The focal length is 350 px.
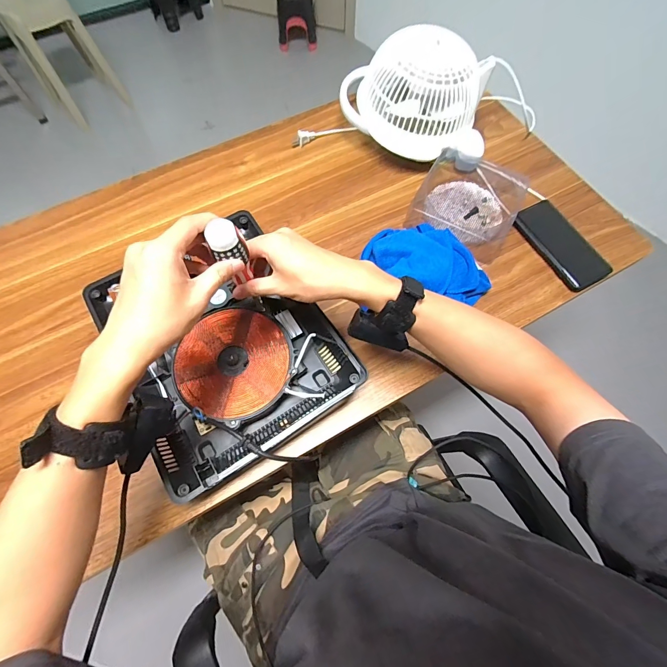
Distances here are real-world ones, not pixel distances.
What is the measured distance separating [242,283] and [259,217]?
0.934 feet

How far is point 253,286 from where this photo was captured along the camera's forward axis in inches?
15.12

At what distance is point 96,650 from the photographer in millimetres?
660

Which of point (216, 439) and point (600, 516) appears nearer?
point (600, 516)

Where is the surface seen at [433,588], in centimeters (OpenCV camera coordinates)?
(8.1, 20.7, 28.2)

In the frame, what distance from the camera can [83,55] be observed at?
5.843 ft

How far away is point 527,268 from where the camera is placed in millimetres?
594

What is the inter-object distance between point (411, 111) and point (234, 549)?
80.8 cm

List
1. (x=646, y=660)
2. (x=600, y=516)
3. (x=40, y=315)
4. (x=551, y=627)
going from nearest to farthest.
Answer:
(x=646, y=660)
(x=551, y=627)
(x=600, y=516)
(x=40, y=315)

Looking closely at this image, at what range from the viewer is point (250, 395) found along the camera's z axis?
45.2cm

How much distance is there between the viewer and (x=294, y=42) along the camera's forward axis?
2149 mm

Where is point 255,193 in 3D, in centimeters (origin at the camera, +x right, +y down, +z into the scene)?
(-14.5, -26.2, 64.8)

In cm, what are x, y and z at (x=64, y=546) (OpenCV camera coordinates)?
(-20.1, 15.9, 25.8)

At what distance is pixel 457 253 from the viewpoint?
1.773ft

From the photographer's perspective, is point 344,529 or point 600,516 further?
point 344,529

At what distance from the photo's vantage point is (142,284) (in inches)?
11.18

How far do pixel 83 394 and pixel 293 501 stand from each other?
1.521 feet

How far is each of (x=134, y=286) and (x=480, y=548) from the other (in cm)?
37.4

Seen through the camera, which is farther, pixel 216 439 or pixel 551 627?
pixel 216 439

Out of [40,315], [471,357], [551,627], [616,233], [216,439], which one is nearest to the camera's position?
[551,627]

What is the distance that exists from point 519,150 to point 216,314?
0.69 m

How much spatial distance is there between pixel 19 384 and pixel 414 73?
78.7cm

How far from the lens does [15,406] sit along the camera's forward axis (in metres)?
0.49
